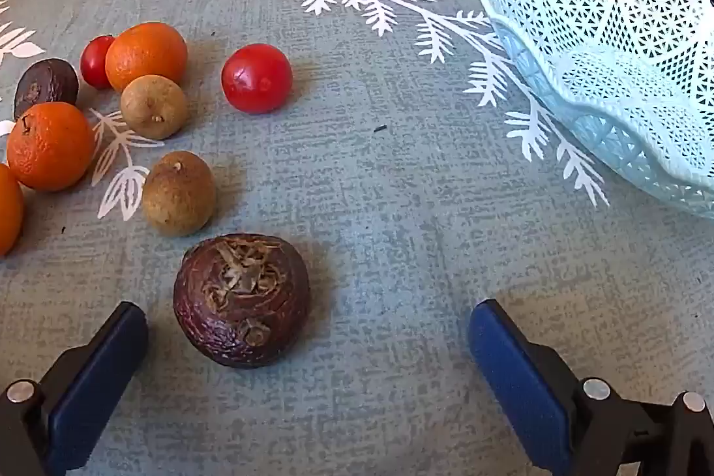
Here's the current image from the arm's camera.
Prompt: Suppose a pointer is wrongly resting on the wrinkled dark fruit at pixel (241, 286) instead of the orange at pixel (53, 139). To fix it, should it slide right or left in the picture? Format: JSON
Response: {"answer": "left"}

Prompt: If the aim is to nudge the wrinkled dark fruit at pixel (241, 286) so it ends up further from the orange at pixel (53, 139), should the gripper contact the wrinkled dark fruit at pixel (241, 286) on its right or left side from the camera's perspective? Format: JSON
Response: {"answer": "left"}

